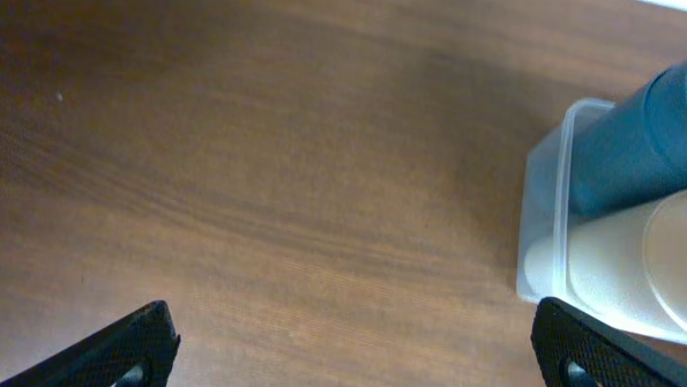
With respect to the fingers, the blue cup seen at (x=650, y=150) is located on the right.
For the fingertips to be even with the blue cup seen at (x=650, y=150), the arm must advance 6.2 inches.
